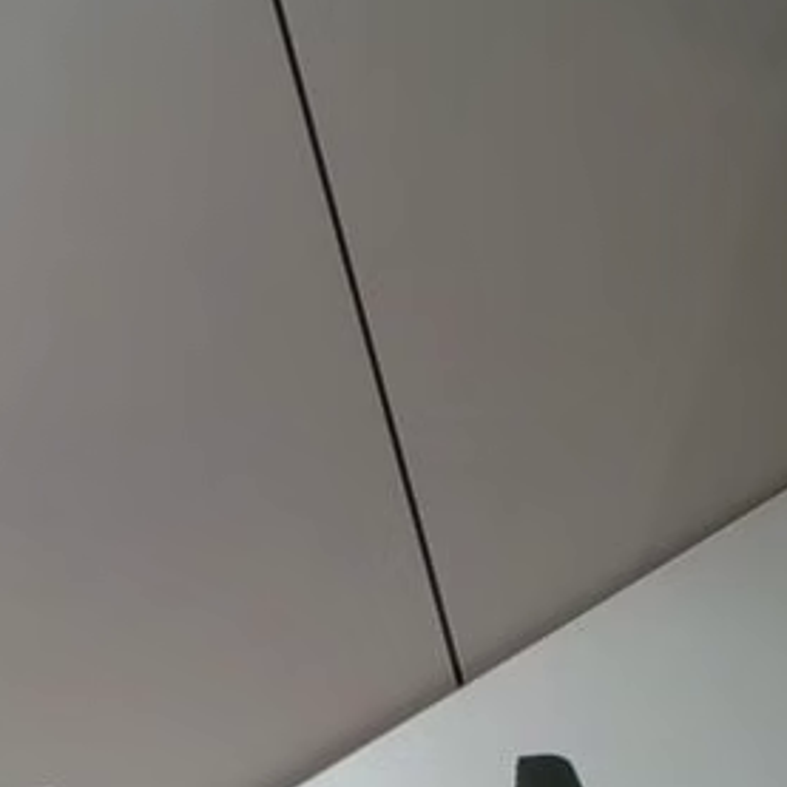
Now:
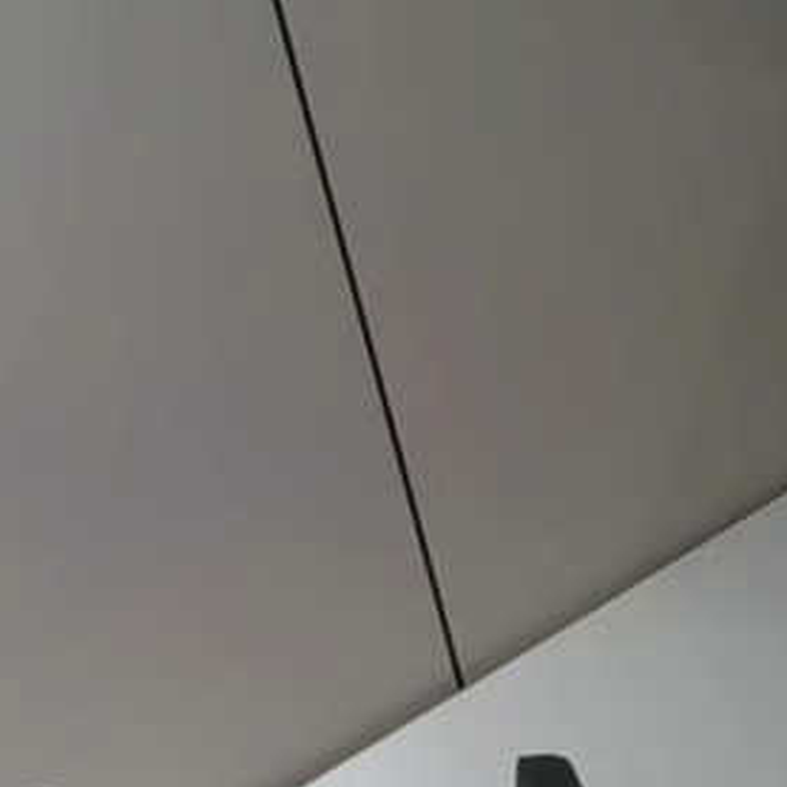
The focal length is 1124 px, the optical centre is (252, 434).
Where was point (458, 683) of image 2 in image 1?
[457, 680]
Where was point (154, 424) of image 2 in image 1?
[154, 423]
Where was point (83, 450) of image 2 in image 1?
[83, 449]
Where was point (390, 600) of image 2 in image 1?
[389, 599]
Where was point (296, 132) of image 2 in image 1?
[297, 130]
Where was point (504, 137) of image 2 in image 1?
[504, 135]
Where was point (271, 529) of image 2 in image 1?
[270, 528]
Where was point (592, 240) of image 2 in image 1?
[592, 238]
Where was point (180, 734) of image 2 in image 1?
[179, 732]
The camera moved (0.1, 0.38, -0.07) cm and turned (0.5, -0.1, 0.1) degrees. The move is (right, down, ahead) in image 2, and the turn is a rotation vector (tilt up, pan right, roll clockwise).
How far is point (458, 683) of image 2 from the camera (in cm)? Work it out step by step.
Match in image 1: (457, 680)
Lens distortion: small
Without the rotation = (457, 680) rotated by (-0.5, 0.1, -0.1) degrees = (460, 690)
Shift in y = 690 - 683 = 7 px, too small to triangulate
Estimated depth ~ 61.5 cm
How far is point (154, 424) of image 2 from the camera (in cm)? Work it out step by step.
Match in image 1: (154, 423)
Lens distortion: small
Without the rotation = (154, 423) rotated by (-0.5, 0.1, -0.1) degrees = (156, 433)
Shift in y = 433 - 424 = 9 px, too small to triangulate
Estimated depth ~ 50.9 cm
